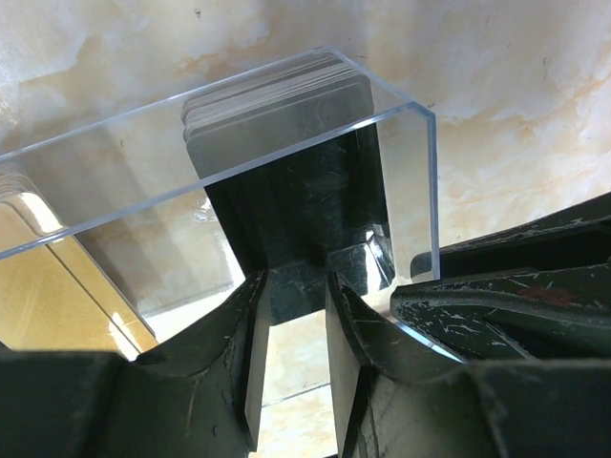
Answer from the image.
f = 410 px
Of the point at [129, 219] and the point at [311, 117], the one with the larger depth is the point at [129, 219].
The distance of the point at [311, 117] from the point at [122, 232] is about 92 millimeters.
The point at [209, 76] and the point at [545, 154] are 155 millimeters apart.
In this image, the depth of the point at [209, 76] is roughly 135 millimeters.
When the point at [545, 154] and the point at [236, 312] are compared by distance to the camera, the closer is the point at [236, 312].
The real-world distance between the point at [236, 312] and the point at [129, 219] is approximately 81 millimeters.
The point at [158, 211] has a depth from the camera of 159 millimeters.
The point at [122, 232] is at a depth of 160 millimeters.
